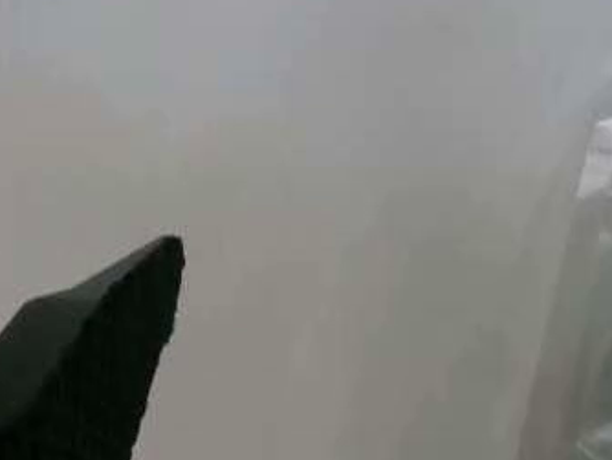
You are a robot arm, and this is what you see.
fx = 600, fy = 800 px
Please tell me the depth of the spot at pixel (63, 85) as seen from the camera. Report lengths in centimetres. Its depth is about 54.2cm.
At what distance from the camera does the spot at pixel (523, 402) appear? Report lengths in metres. I'd estimate 0.497m.
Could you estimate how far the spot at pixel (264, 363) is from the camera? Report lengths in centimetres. 55.2cm from the camera.
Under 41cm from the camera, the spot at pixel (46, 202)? No
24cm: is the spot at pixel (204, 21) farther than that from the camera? Yes
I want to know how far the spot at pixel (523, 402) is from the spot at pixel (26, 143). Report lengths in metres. Close to 0.473m.
